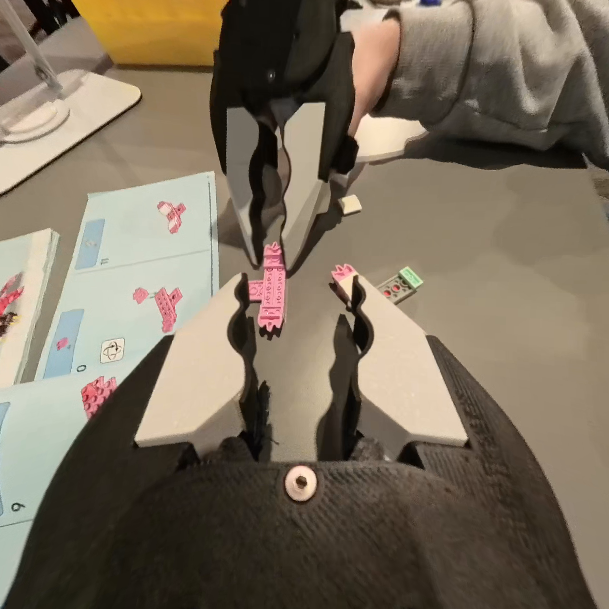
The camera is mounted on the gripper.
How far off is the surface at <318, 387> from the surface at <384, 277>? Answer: 0.095 m
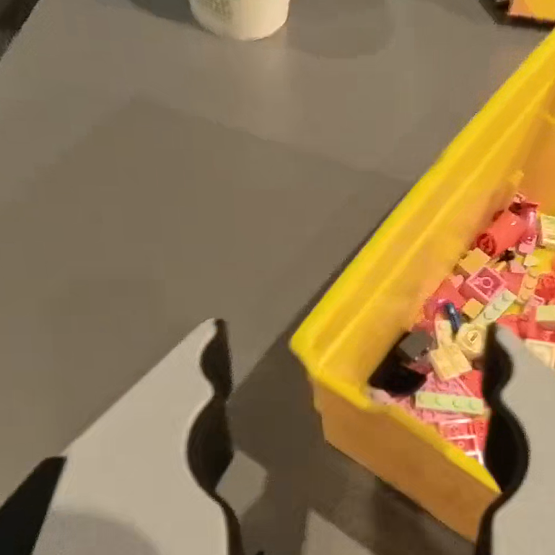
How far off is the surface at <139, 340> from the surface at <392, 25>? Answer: 0.294 m
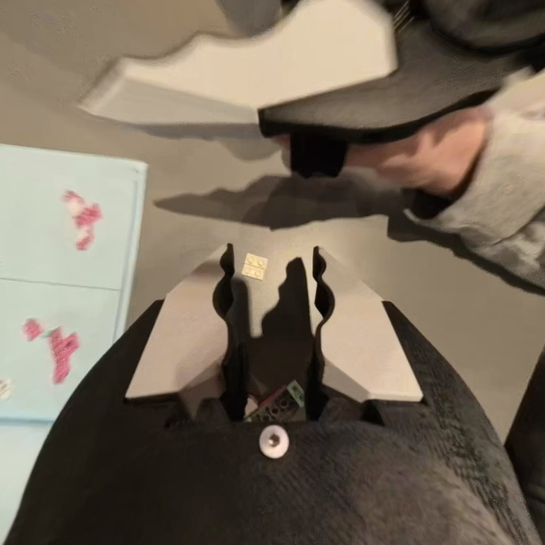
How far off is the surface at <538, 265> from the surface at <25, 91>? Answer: 0.385 m
